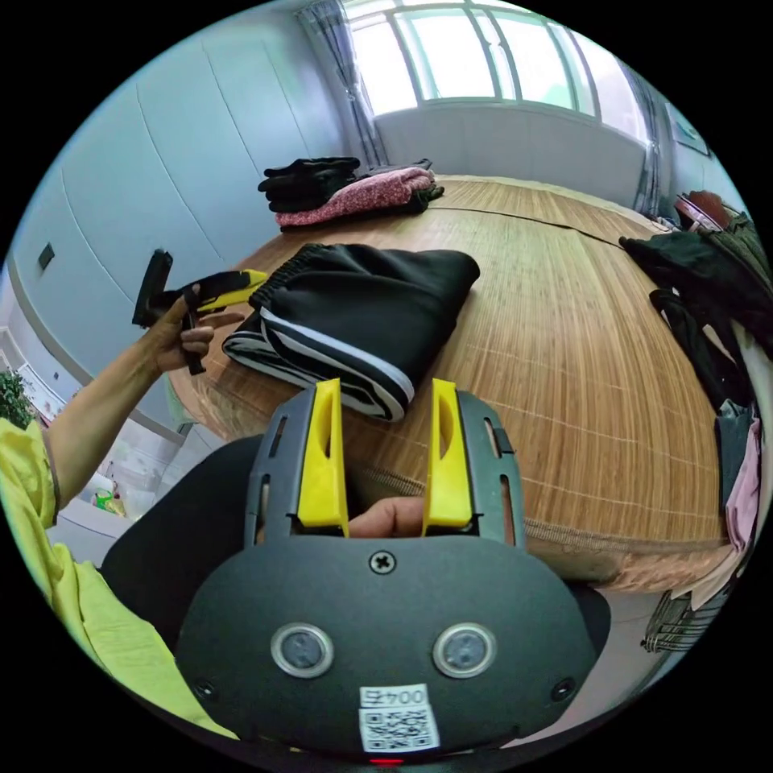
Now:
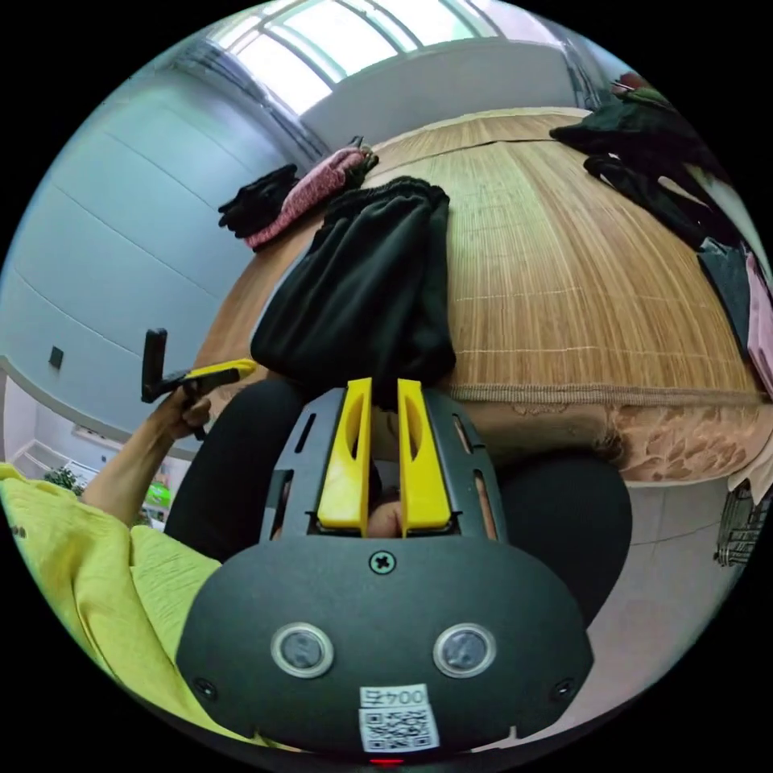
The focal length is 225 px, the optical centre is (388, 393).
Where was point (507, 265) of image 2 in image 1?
[586, 392]
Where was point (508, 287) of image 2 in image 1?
[585, 419]
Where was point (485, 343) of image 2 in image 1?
[558, 479]
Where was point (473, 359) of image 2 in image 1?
[544, 494]
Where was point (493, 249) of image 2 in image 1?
[574, 365]
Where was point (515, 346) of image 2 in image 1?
[581, 490]
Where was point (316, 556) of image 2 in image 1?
on the gripper
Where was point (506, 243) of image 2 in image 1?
[586, 363]
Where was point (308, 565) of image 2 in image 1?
on the gripper
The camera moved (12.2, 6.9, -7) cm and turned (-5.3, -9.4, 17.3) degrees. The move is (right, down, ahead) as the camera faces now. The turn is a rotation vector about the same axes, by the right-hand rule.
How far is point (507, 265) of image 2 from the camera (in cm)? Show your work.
Match in image 1: (586, 392)
Lens distortion: too large to triangulate
Estimated depth ≈ 25.1 cm
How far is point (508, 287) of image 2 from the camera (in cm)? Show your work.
Match in image 1: (585, 419)
Lens distortion: too large to triangulate
Estimated depth ≈ 24.1 cm
